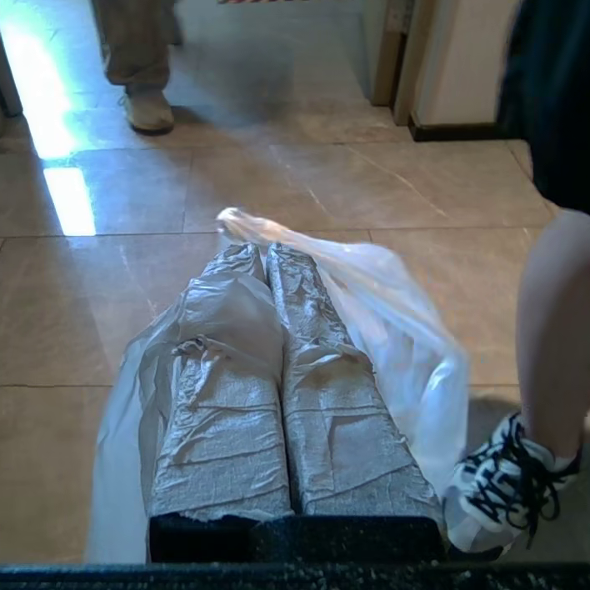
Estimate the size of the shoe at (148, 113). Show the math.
Real size ≈ 13.6 cm
Opposite edges: (143, 86), (153, 133)
Size in pixels = √((153 − 143)² + (133 − 86)²) = 48 px
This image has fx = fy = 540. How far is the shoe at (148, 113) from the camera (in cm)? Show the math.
Distance from the camera = focal length × real size / size in pixels = 540 × 13.6 / 48 = 153.0 cm
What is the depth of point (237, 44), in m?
1.99
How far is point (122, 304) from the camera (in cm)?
106.7
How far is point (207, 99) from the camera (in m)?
1.68
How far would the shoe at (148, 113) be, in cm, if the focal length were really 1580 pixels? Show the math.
Distance from the camera = focal length × real size / size in pixels = 1580 × 13.6 / 48 = 447.7 cm
